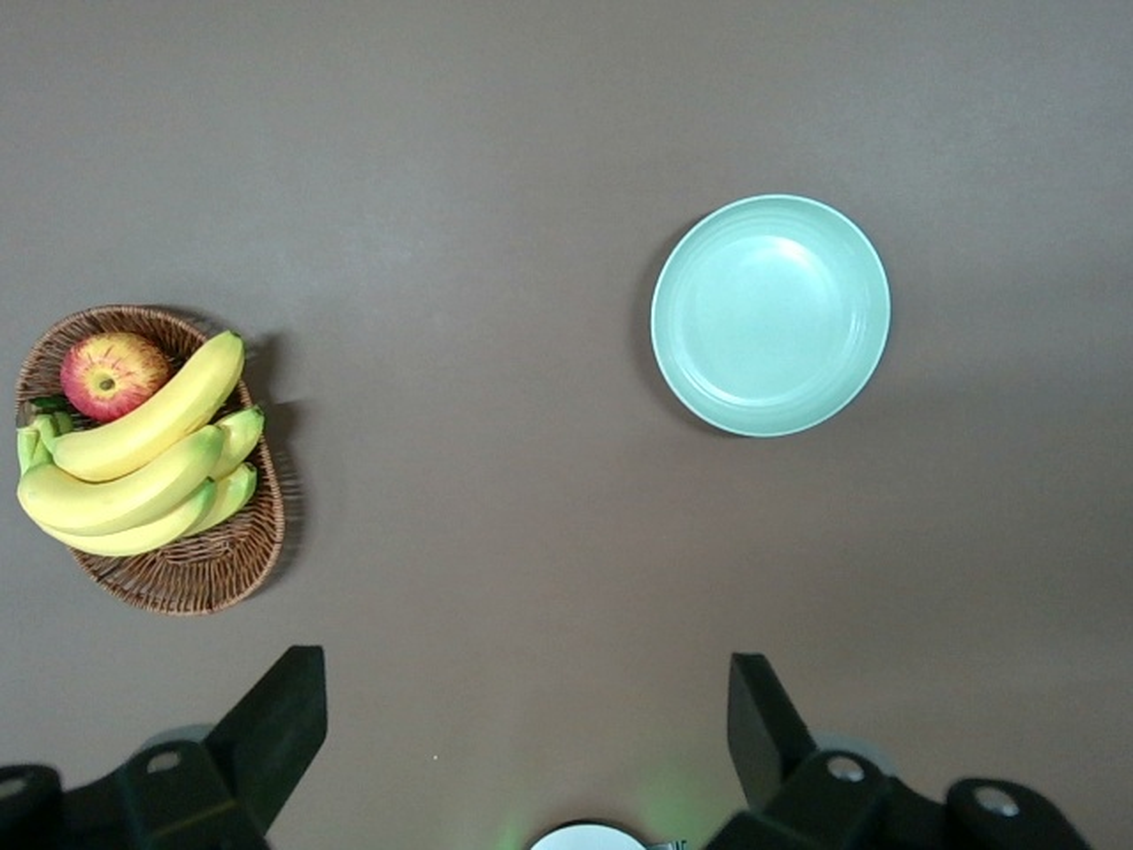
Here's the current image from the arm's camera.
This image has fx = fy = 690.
Prompt: Is the pale mint-green plate seen at (x=770, y=317) or the red-yellow apple the larger object in real life?
Response: The pale mint-green plate

Prompt: From the camera's view, to reach the brown wicker basket seen at (x=197, y=567), which way must the pale mint-green plate seen at (x=770, y=317) travel horizontally?
Response: Left

Prompt: In comparison with the pale mint-green plate seen at (x=770, y=317), is the red-yellow apple positioned left or right in the photo?
Response: Left

Prompt: can you tell me if the brown wicker basket seen at (x=197, y=567) is down or up from the red-yellow apple in the picture?
Response: Down

